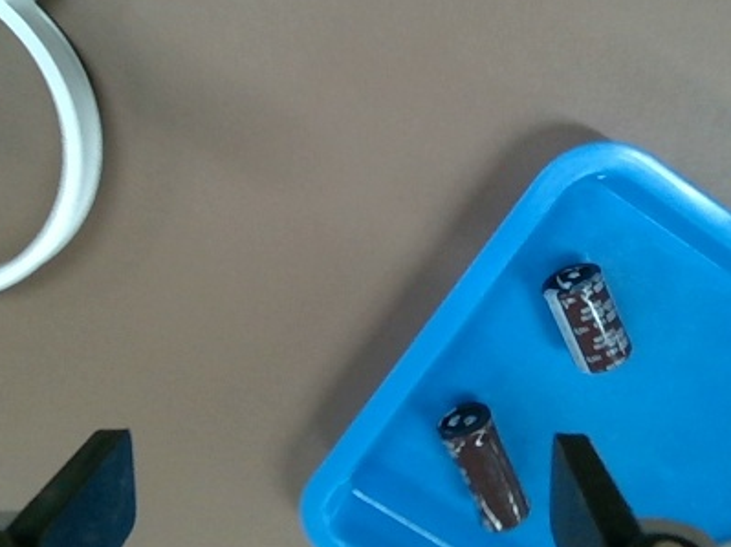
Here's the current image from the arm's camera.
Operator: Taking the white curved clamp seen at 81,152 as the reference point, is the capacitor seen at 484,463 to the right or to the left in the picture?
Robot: right
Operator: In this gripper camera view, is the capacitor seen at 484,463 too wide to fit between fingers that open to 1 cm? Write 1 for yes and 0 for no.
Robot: 1
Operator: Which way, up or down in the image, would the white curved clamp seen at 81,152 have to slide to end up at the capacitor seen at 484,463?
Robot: down
